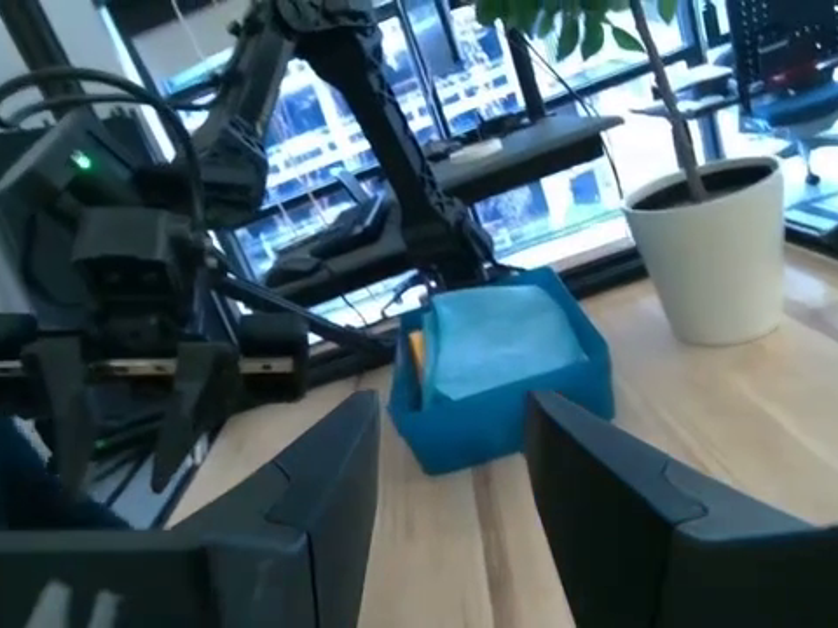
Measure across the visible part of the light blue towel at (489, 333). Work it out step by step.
Actual span ≈ 14.1 cm
Edges: (427, 353), (562, 312)
Apparent span = √((562 - 427)² + (353 - 312)²) = 141 px
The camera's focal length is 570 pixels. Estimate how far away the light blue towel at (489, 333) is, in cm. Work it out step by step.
Distance = focal length · actual span / apparent span = 570 · 14.1 / 141 = 57.0 cm
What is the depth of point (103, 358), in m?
0.30
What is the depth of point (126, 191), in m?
0.32
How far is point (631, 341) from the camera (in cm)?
57.2
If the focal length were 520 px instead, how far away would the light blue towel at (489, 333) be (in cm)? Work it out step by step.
Distance = focal length · actual span / apparent span = 520 · 14.1 / 141 = 52.0 cm
